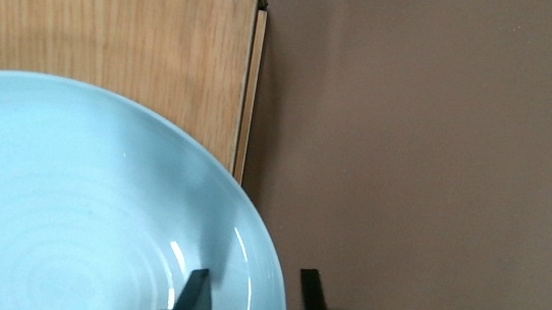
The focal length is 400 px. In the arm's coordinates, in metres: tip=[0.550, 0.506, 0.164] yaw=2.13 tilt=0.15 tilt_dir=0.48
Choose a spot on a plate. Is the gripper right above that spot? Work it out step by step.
Plate: at (89, 205)
Spot straight below the gripper: (254, 290)
Offset right in the image ≈ -0.063 m
Offset up in the image ≈ 0.039 m
Image right, in the arm's axes = (cos(yaw), sin(yaw)) = (cos(2.13), sin(2.13)) = (-0.531, 0.848)
Image up, in the arm's axes = (-sin(yaw), cos(yaw)) = (-0.848, -0.531)
Move = offset right × image right + offset up × image up = -0.063 × (-0.531, 0.848) + 0.039 × (-0.848, -0.531) = (0.000, -0.074) m
Target = tip + move = (0.550, 0.506) + (0.000, -0.074) = (0.550, 0.432) m
Distance to move = √(0.000² + (-0.074)²) = 0.074 m
Lined up (within 0.02 m)? 0.074 ≥ 0.02, so no
